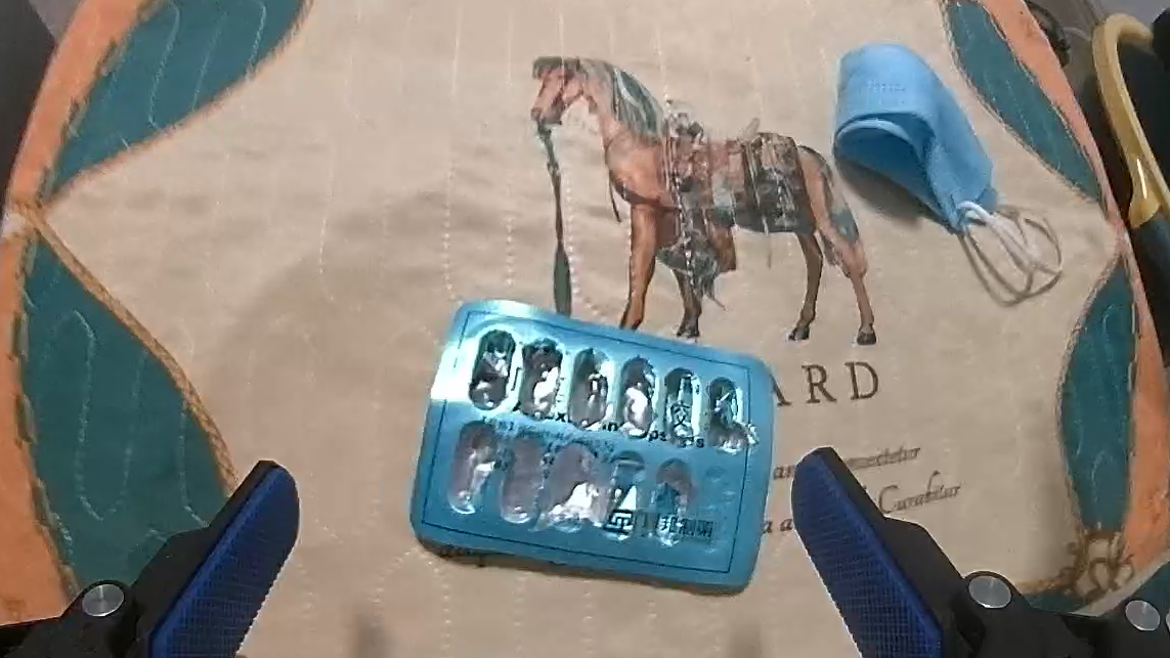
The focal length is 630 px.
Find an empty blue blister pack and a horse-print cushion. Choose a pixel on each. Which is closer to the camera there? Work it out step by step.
Empty blue blister pack: at (595, 455), depth ~ 16.2 cm
Horse-print cushion: at (385, 146), depth ~ 19.7 cm
Compare the depths: 16.2 < 19.7
Closer to the camera: empty blue blister pack
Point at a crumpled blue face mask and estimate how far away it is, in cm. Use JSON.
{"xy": [912, 138], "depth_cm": 19.4}
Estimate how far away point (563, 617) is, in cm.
15.3
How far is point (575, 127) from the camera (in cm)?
21.0
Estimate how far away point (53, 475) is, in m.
0.142
